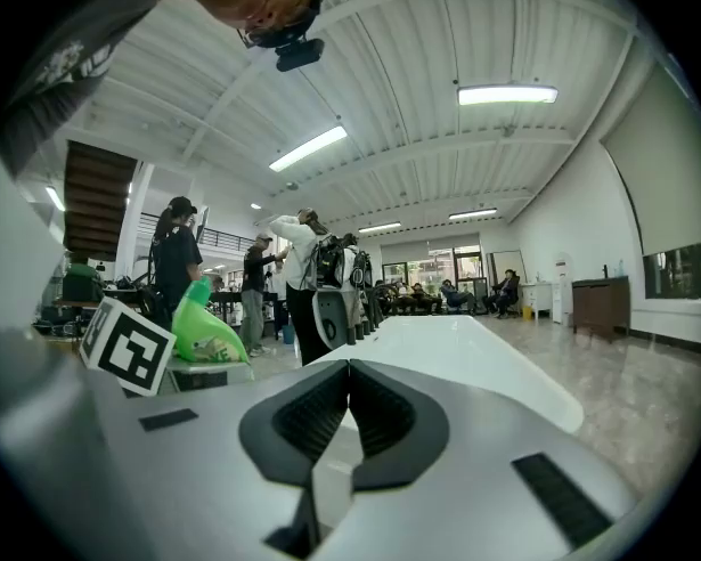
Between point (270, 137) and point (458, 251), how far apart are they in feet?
15.963

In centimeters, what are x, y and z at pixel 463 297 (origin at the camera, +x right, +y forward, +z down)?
(308.6, 422.6, 46.2)

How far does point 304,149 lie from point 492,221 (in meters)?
4.912

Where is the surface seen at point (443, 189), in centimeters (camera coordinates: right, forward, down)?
(202.2, 318.6, -194.3)

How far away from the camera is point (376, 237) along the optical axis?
197.17 inches

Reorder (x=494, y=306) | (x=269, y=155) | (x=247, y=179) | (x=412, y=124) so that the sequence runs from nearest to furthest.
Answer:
1. (x=412, y=124)
2. (x=269, y=155)
3. (x=247, y=179)
4. (x=494, y=306)

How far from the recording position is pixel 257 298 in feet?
7.056

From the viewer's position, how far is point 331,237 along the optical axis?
1296mm

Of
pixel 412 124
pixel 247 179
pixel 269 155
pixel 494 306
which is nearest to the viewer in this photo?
pixel 412 124

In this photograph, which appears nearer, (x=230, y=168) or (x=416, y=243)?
(x=230, y=168)

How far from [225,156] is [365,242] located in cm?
407.3

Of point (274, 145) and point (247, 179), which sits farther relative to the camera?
point (247, 179)

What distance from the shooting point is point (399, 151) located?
7.000 ft

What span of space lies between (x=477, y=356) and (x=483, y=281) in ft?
15.601

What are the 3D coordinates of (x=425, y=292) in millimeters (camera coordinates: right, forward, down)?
(2083, 4543, 336)

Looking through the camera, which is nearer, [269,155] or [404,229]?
[269,155]

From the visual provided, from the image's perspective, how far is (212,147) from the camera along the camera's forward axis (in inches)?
68.73

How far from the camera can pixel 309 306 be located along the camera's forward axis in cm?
121.7

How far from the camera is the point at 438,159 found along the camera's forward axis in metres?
2.318

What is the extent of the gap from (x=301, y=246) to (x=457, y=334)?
1199 mm

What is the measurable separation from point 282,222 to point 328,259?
17.90 inches

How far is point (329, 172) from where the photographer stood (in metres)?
2.694

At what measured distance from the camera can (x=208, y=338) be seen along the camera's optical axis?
19.4 centimetres
